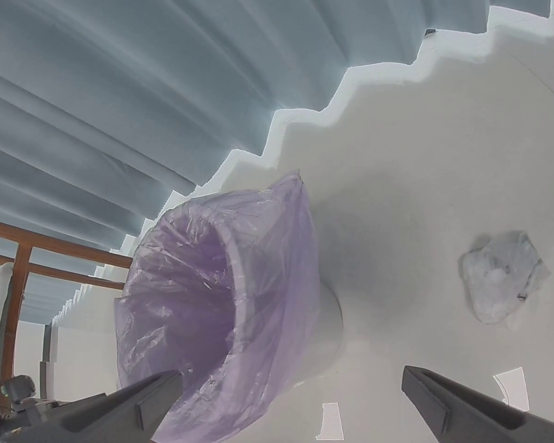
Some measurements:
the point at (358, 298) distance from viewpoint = 13.3 inches
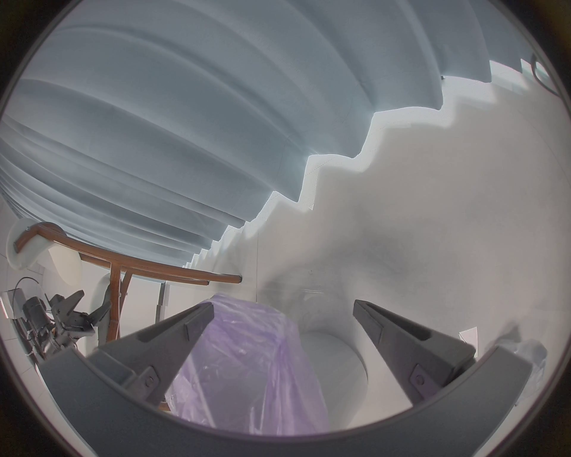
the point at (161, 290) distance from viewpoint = 97.7 inches
